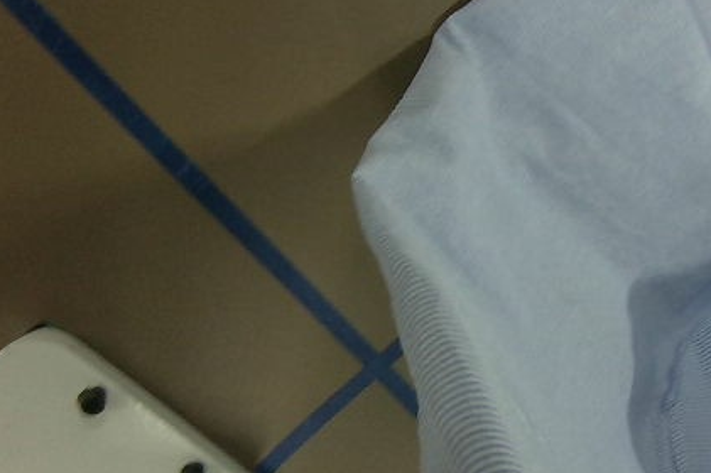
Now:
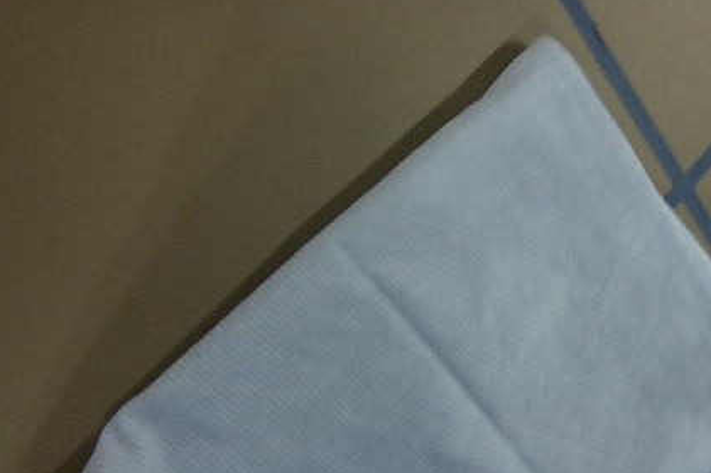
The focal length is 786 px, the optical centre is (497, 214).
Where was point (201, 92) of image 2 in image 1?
out of view
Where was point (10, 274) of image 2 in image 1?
out of view
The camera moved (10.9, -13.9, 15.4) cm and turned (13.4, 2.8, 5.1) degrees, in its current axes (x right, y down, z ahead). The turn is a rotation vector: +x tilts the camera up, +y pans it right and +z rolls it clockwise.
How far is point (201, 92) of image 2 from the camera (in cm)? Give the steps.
In image 1: out of view, so can't triangulate
Depth ≈ 24.9 cm
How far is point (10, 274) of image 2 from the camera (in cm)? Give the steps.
In image 1: out of view, so can't triangulate
Depth ≈ 22.3 cm
